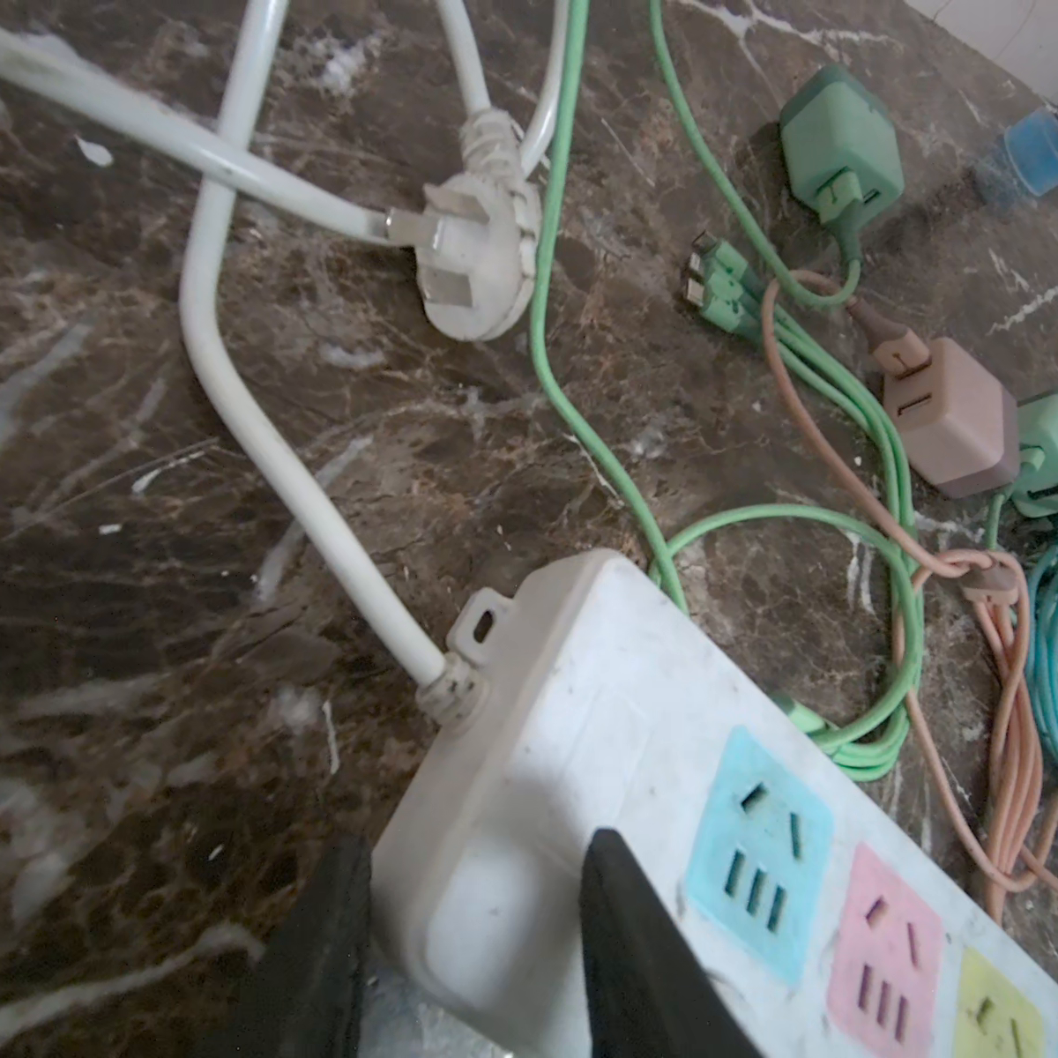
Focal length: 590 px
If only the right half of the picture were kept, would the brown adapter be cropped out?
(a) yes
(b) no
Answer: b
Sorting objects by depth in ascending order, with depth measured from the camera, which comes first, the teal plug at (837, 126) or the white power strip?
(a) the teal plug
(b) the white power strip
Answer: b
Would turning the camera to the left make the teal plug drift toward the edge of the frame?
(a) yes
(b) no
Answer: a
To keep a tool well away from the brown adapter, on which side of the white power strip should it wait, left or right in the image?
(a) right
(b) left
Answer: b
Which side of the teal plug, right or left in the camera view, faces away from the white power strip?
(a) right
(b) left
Answer: a
If they were matching objects, which would take up fewer pixels in this wrist-camera shot, the teal plug or the white power strip?
(a) the white power strip
(b) the teal plug
Answer: b
